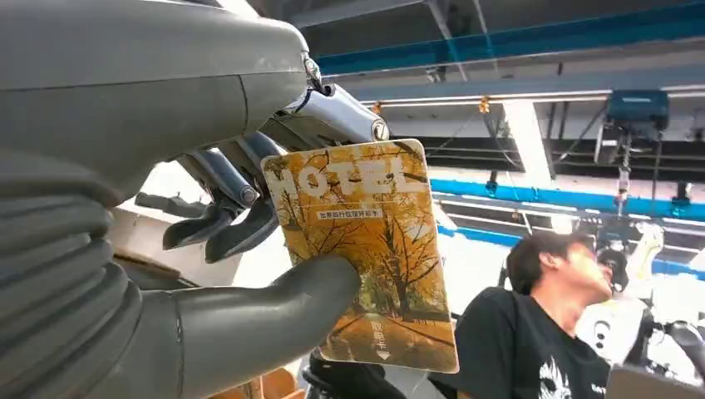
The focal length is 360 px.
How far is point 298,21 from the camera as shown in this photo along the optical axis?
8.788 ft
